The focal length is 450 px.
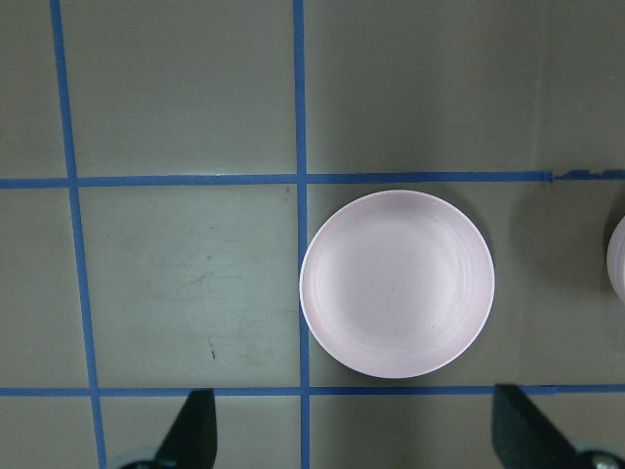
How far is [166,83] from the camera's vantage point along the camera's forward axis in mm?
456

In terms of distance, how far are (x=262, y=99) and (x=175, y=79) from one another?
0.089m

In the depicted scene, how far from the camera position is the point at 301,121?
0.461 m

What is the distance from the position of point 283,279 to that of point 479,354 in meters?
0.234

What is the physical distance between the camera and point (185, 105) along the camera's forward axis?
0.460 m

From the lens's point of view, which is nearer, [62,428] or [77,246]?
[77,246]

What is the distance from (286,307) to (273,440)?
16.3 cm

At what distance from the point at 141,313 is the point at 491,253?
38.7cm

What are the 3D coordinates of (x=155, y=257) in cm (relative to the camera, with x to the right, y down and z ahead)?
(-17.4, 2.6, 48.8)

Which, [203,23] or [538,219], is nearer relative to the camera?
[203,23]

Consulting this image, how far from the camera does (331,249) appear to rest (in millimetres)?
475

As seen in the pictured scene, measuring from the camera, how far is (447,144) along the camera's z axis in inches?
18.23

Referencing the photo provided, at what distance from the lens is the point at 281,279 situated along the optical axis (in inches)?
19.34

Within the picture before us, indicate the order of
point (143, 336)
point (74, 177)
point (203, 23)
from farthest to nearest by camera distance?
point (143, 336) → point (74, 177) → point (203, 23)

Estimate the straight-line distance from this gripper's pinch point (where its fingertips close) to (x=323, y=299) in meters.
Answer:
0.325

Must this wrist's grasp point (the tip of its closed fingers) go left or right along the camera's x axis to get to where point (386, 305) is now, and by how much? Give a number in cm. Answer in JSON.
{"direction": "right", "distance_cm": 6.3}

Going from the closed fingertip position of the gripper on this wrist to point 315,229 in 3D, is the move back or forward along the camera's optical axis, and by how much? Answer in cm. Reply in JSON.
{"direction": "forward", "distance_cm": 32.0}

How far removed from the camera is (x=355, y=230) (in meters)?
0.472

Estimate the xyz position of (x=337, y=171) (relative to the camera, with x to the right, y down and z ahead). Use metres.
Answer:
(0.021, -0.065, 0.470)

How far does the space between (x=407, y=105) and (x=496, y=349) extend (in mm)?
284

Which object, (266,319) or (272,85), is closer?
(272,85)

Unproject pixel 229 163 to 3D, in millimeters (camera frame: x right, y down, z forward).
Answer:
(-90, -73, 470)

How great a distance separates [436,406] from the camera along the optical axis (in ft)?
1.692

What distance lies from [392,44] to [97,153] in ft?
1.054

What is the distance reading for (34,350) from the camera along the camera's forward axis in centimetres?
51.0

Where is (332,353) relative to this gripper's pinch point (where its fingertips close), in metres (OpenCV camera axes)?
(0.005, 0.067, 0.315)

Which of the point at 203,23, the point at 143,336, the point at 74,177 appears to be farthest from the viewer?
the point at 143,336
